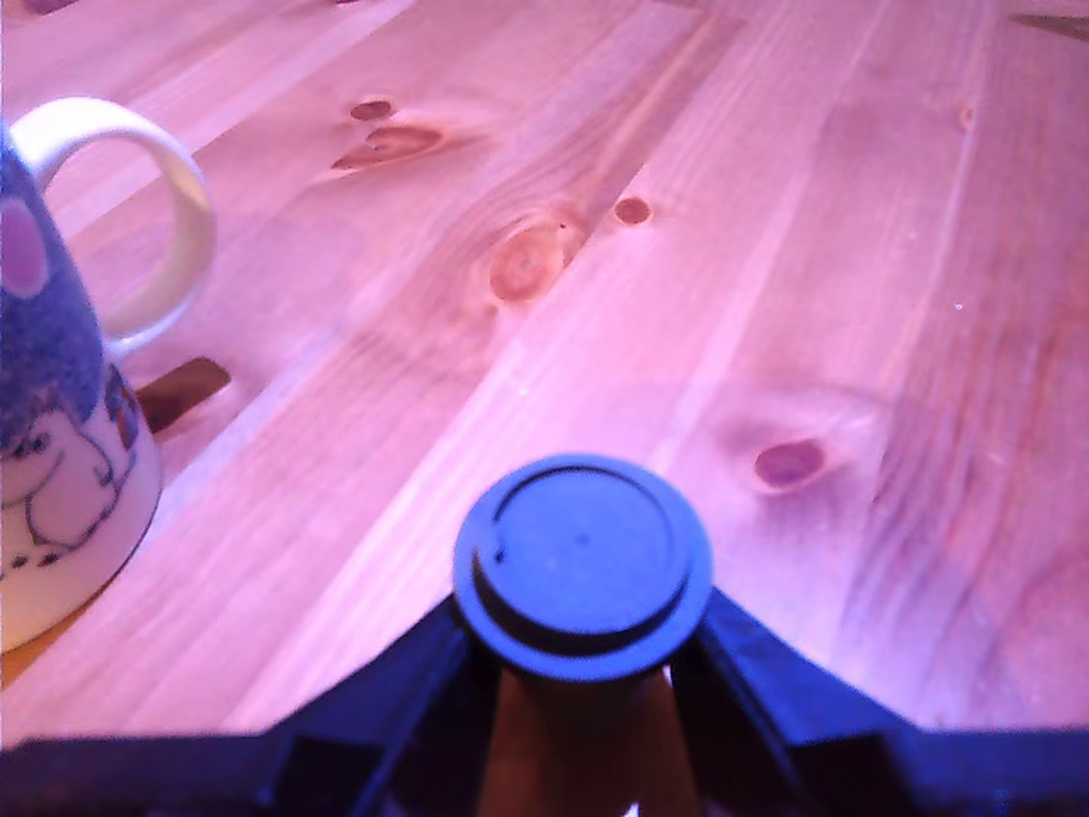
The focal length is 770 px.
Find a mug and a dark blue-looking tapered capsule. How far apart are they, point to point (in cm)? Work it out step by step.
Mug: pixel (80, 475), depth ≈ 13.7 cm
Dark blue-looking tapered capsule: pixel (584, 571), depth ≈ 9.8 cm
Gap in the image plane ≈ 8.8 cm
Depth gap = 13.7 - 9.8 = 3.9 cm
Straight-line distance = √(gap in the image plane² + depth gap²) = √(8.8² + 3.9²) = 9.6 cm
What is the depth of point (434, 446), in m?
0.176
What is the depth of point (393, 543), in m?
0.159
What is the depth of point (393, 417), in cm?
18.2
